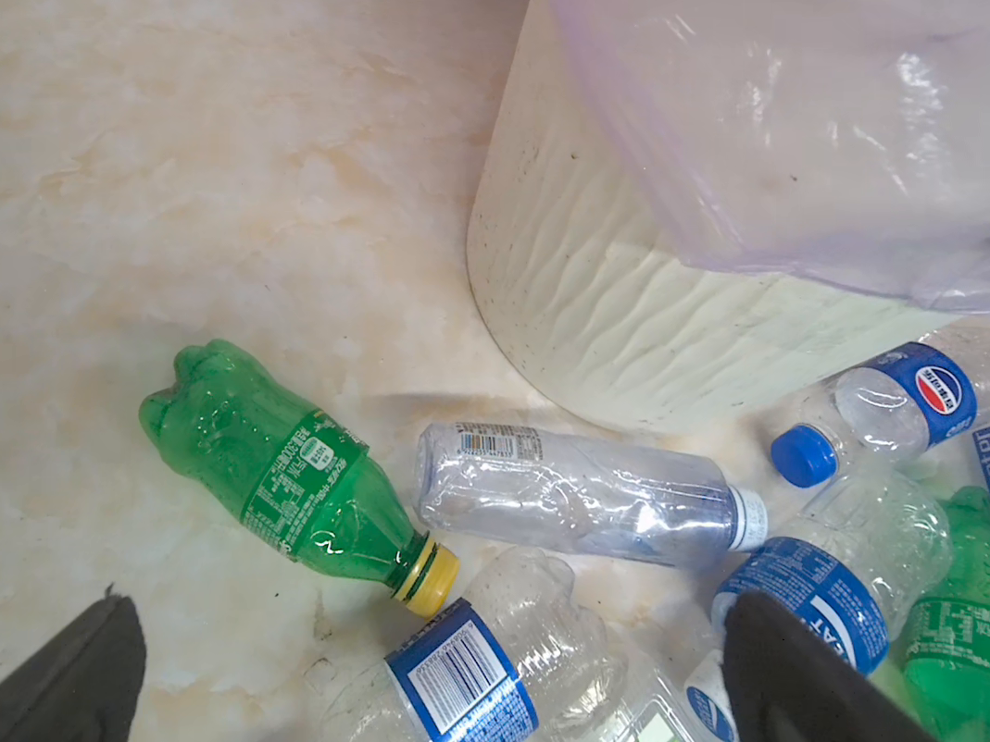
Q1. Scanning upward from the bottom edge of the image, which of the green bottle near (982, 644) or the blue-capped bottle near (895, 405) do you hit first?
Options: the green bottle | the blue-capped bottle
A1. the green bottle

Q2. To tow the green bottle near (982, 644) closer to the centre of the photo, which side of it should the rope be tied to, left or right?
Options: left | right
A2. left

